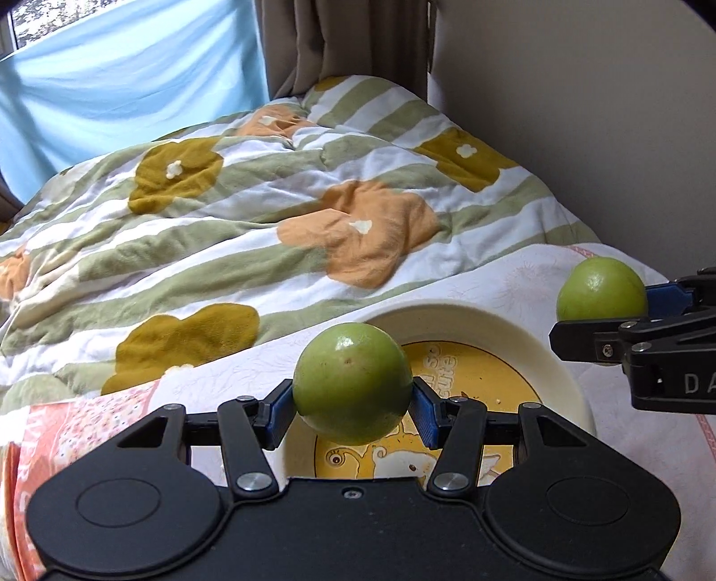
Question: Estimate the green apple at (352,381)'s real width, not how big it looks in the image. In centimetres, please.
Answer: about 4.8 centimetres

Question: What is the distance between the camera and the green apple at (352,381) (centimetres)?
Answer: about 11.7 centimetres

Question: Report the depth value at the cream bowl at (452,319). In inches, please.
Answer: about 9.0 inches

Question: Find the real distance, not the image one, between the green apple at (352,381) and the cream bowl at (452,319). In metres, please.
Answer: about 0.132 metres

